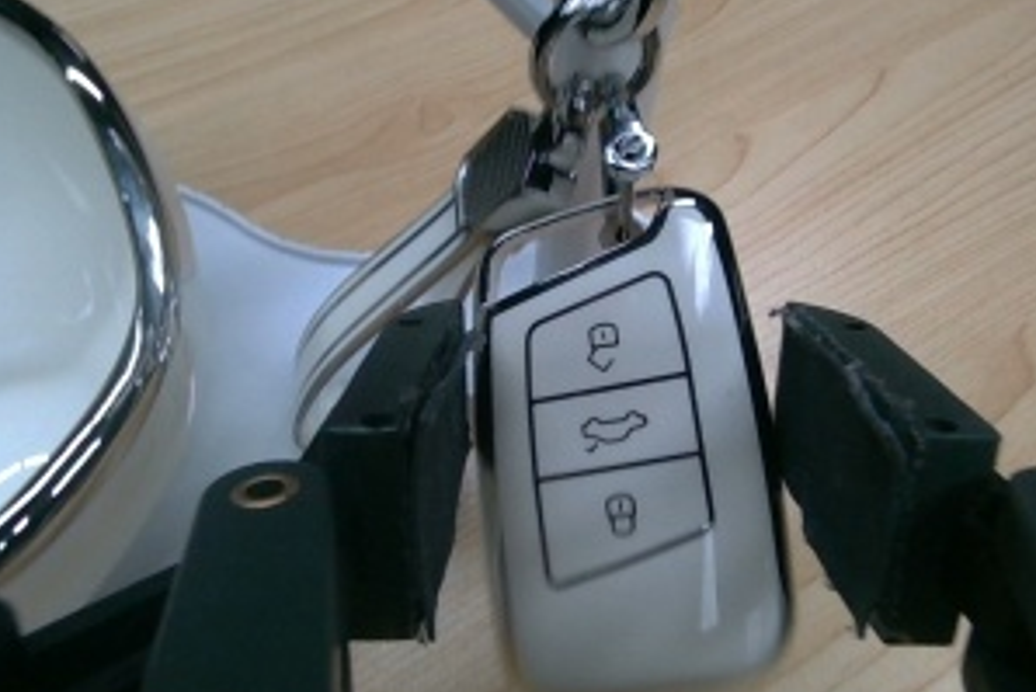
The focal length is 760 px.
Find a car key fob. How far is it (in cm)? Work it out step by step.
Location: (624, 408)
Opposite edges: (596, 207), (654, 687)
Span in pixels = sqrt((654 - 596)^2 + (687 - 207)^2) = 483 px
Physical span ≈ 6.1 cm
Distance = focal length * physical span / span in pixels = 760 * 6.1 / 483 = 9.6 cm
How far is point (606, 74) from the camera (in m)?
0.104
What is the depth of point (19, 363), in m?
0.162
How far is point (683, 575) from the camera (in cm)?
8.5
